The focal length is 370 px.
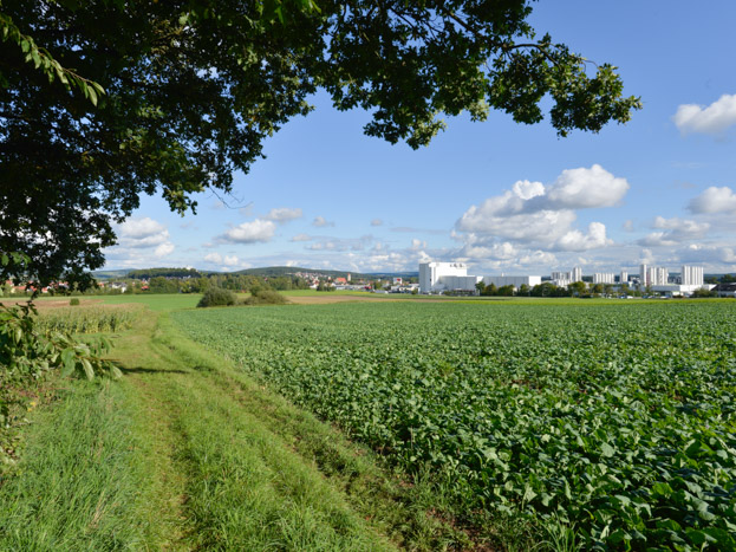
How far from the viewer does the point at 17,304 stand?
13.5ft

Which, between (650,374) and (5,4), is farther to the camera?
(650,374)

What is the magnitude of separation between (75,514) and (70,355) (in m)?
2.66

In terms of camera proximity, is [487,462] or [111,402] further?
[111,402]

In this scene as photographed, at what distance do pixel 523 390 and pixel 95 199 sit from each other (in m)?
10.8

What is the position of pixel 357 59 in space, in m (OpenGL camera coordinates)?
(-0.21, 4.20, -7.15)

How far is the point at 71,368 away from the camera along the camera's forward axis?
2.68 metres

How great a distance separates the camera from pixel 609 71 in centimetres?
734

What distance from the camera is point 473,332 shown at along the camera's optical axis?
21.7m

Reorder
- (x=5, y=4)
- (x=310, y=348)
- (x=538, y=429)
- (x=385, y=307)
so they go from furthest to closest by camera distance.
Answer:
(x=385, y=307) > (x=310, y=348) > (x=538, y=429) > (x=5, y=4)

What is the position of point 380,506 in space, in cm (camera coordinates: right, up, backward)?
(17, -306, -486)

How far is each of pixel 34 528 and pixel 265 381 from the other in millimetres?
7420

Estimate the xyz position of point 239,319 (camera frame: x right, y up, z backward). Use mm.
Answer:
(-12428, -4271, -35370)

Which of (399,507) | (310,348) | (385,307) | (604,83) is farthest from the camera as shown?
(385,307)

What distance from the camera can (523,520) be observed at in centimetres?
429

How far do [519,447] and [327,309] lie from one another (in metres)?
50.8

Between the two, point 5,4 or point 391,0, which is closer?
point 5,4

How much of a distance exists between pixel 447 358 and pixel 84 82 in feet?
41.2

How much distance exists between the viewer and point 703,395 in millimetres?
8644

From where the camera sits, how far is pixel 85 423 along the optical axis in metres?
6.63

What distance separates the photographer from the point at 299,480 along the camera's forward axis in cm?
519

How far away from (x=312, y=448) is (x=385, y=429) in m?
1.39

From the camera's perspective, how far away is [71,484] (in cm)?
465
